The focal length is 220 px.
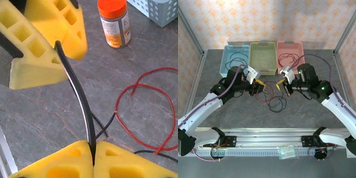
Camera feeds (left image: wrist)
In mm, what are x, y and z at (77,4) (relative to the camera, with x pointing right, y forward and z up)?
(-9, 164, 64)

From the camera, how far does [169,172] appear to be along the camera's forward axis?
2.68 inches

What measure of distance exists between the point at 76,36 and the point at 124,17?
26.4cm

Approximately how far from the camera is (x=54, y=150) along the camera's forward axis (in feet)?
1.33

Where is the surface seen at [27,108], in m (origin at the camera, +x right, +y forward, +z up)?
(-0.122, 0.456, -0.038)

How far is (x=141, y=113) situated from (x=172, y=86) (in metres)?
0.08

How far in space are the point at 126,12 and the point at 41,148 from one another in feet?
0.94

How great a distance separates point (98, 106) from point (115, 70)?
0.265 ft

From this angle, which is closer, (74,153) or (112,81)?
(74,153)

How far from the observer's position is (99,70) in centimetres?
45.4

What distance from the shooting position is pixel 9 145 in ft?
1.41

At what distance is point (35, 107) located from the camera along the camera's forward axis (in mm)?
452

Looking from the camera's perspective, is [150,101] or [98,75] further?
[98,75]

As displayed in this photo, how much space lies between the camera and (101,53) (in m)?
0.47

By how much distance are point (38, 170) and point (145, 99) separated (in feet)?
1.17

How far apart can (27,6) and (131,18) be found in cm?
37.7

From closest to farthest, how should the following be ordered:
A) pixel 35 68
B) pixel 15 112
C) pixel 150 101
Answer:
pixel 35 68
pixel 150 101
pixel 15 112

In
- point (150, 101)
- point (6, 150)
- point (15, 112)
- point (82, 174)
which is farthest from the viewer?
point (15, 112)

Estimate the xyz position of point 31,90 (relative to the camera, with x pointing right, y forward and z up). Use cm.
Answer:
(-11.9, 47.2, -0.3)

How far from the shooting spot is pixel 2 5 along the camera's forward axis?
126 mm

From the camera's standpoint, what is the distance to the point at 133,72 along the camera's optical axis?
17.10 inches

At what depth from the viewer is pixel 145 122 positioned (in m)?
0.39
